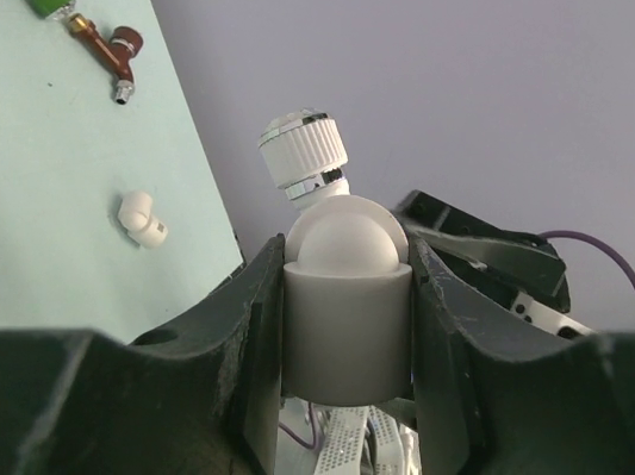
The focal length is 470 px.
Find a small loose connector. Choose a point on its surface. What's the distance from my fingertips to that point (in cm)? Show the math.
Where the fingertips would meet: pixel (349, 248), depth: about 14.9 cm
Small loose connector: pixel (141, 219), depth: about 54.7 cm
Ahead = object depth - fingertip depth = 54.7 - 14.9 = 39.8 cm
Right of the fingertips: about -25.2 cm
Down from the fingertips: about 1.4 cm
Total distance = sqrt(ahead^2 + right^2 + down^2) = sqrt(39.8^2 + (-25.2)^2 + 1.4^2) = 47.1 cm
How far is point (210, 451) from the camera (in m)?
0.067
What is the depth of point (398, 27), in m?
0.766
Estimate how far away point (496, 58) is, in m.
0.754
